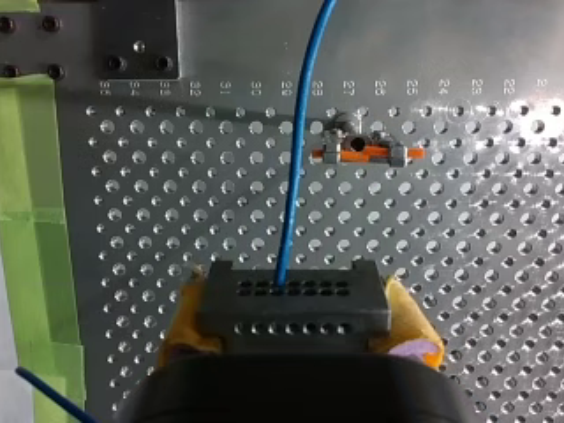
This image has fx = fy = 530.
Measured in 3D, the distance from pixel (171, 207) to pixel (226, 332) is 0.251 m.
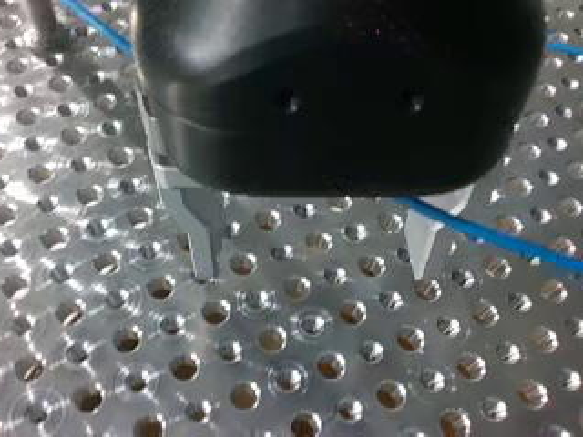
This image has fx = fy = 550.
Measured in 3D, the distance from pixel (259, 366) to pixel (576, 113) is 0.178 m.
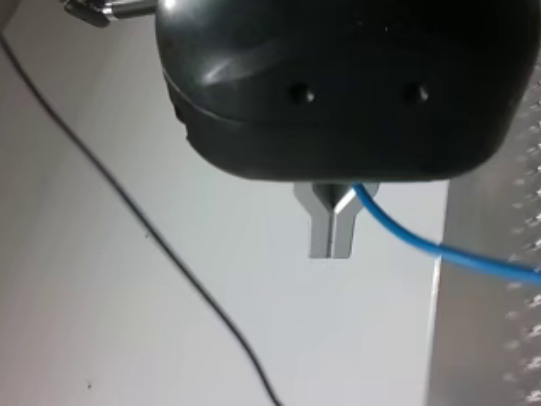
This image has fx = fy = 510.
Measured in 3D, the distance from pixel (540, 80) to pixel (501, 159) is 0.078 m.
